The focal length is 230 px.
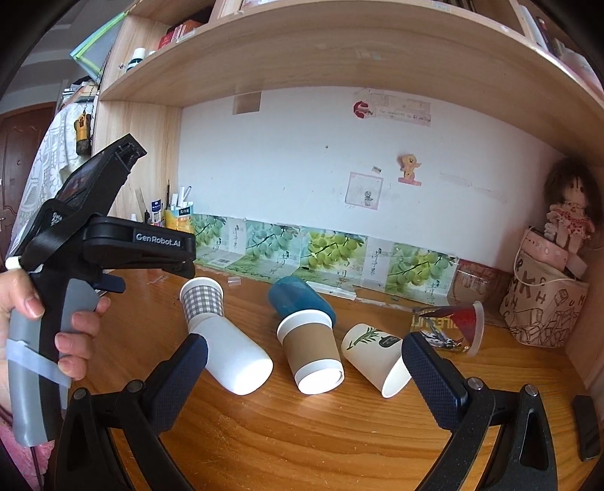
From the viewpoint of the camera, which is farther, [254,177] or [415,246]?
[254,177]

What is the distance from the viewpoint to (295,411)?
21.4 cm

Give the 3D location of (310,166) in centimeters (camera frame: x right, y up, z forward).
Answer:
(0.9, 22.0, 47.9)

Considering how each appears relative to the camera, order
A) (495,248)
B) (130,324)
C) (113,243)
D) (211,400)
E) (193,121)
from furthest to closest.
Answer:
(193,121)
(495,248)
(130,324)
(211,400)
(113,243)

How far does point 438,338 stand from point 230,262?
0.48 m

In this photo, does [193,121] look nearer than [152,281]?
No

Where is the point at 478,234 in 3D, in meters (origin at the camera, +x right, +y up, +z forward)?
(0.373, 0.071, 0.401)

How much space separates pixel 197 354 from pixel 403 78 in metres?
0.48

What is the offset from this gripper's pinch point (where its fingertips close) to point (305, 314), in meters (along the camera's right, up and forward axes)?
(-0.002, -0.019, 0.142)

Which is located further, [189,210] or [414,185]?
[189,210]

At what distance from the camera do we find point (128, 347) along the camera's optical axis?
250 millimetres

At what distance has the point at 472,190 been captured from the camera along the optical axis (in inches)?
14.87

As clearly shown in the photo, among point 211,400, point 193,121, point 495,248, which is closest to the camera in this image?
point 211,400

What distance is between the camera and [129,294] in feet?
1.22

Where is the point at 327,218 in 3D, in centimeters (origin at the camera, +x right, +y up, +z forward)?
(4.9, 10.7, 50.7)

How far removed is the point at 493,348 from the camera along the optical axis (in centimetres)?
30.2

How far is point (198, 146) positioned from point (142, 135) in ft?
0.57

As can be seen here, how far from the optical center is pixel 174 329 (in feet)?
1.01

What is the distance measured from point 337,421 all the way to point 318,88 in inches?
23.27

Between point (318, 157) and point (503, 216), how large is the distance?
0.44 m

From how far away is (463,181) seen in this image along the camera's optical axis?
0.38m

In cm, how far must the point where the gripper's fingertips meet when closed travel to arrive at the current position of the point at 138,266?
12.8

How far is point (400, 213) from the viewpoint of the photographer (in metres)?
0.45

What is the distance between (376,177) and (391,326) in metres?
0.30

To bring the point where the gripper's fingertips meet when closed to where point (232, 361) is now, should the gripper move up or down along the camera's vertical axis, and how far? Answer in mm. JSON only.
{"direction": "down", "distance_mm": 59}

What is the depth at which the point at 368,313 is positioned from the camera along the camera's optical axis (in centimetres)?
40.6

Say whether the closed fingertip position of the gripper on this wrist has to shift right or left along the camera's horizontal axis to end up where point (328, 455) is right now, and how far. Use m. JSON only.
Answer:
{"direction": "right", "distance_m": 0.021}
